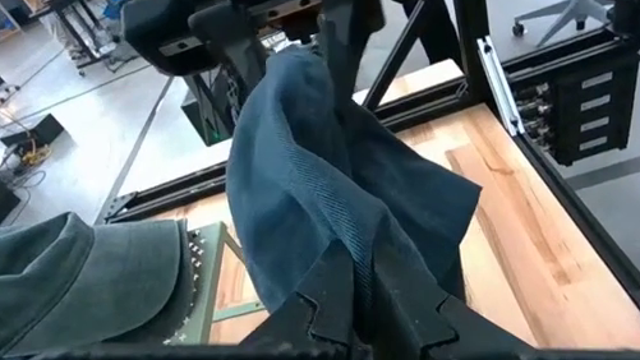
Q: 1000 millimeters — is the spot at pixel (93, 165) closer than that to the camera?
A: No.
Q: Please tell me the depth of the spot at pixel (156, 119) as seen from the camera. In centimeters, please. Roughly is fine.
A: It's roughly 344 centimeters from the lens.
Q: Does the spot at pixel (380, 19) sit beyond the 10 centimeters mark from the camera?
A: Yes.
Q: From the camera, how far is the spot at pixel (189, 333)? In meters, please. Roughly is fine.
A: It's about 0.34 meters away.
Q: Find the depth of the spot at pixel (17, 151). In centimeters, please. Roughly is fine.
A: Estimated at 372 centimeters.
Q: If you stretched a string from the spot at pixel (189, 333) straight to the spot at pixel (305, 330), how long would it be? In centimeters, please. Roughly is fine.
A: Best guess: 32 centimeters.
